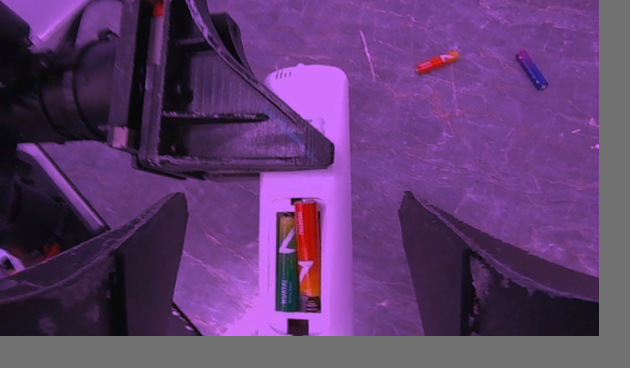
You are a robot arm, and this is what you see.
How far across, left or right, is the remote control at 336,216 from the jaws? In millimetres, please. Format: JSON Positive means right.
{"right_mm": 20}
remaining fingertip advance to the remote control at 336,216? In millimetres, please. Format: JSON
{"answer_mm": 22}
